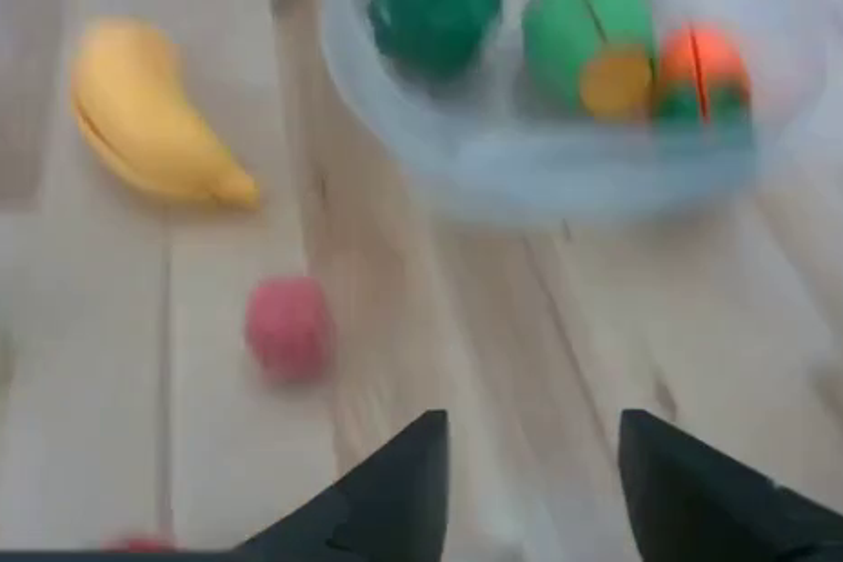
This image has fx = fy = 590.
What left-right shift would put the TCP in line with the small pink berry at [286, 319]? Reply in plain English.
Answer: I'd say 2.5 inches left.
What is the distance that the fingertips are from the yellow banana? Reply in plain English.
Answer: Approximately 6.4 inches.
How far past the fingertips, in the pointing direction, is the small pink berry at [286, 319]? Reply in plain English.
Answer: It's 2.3 inches.
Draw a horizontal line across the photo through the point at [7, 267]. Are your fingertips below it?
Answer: Yes.
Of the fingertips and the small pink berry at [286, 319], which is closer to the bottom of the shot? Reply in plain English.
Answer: The fingertips are nearer the bottom of the shot than the small pink berry at [286, 319].
